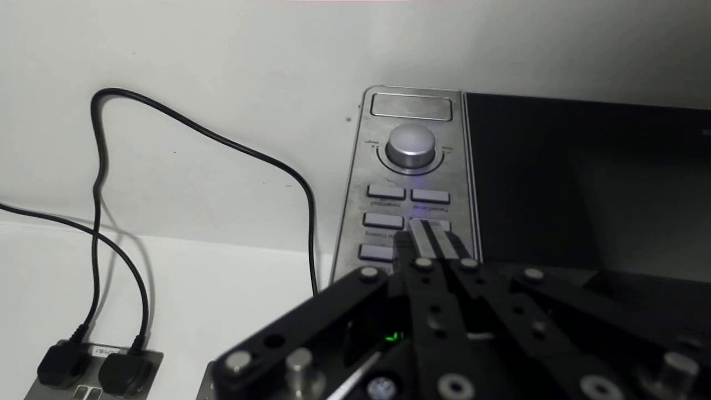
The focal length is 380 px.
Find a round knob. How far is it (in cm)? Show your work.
Location: (411, 142)
Opposite edges: (386, 146), (434, 146)
Size in pixels = 434 − 386 = 48 px
Real size ≈ 3.1 cm
Depth = focal length × real size ÷ size in pixels = 380 × 3.1 ÷ 48 = 24.5 cm
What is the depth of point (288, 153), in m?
0.399
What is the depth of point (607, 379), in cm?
7.1
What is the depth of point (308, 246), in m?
0.540
